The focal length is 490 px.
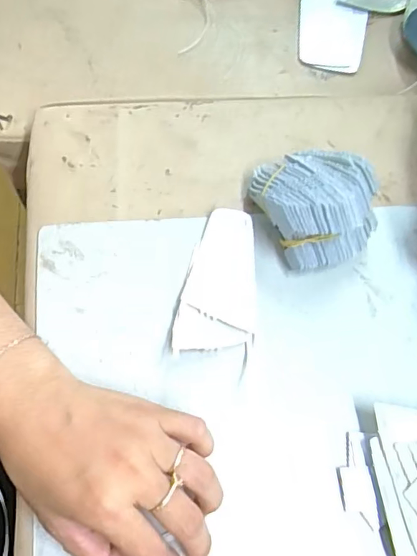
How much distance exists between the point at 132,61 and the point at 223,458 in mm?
363

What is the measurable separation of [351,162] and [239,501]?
23.4 centimetres

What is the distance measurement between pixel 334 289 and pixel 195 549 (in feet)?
0.64

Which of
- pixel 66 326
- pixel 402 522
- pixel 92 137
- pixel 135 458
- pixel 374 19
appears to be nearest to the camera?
pixel 135 458

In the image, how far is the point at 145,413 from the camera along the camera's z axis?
27.8cm

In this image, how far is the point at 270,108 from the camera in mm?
418

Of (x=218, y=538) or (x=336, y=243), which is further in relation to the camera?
(x=336, y=243)

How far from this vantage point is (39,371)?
0.28m

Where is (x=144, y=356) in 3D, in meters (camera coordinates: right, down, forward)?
(-0.043, 0.052, 0.326)

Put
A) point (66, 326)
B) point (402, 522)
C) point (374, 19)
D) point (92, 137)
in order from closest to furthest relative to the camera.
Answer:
point (402, 522) < point (66, 326) < point (92, 137) < point (374, 19)

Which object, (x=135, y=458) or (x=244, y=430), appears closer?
(x=135, y=458)

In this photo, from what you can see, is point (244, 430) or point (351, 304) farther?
point (351, 304)

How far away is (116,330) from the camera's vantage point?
1.091ft

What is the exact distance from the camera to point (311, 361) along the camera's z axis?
337 mm

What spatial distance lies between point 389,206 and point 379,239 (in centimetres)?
3.2

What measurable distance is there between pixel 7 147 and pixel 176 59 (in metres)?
0.18

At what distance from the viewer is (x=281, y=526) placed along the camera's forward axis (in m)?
0.30

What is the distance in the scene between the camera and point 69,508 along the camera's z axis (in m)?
0.24

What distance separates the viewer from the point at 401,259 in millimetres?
371

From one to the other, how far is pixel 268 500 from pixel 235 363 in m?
0.09

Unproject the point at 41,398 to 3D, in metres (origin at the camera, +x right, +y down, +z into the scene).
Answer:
(-0.091, 0.066, 0.266)

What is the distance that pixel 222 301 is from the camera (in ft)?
1.12

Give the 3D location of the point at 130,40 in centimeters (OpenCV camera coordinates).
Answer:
(-7.4, -22.7, 47.1)
